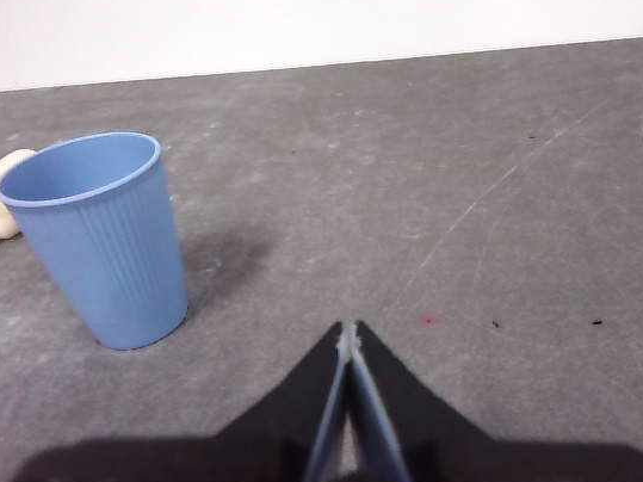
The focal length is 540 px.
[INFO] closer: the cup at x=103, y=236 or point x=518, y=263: the cup at x=103, y=236
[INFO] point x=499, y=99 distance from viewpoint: 549 mm
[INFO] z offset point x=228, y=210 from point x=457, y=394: 184 mm
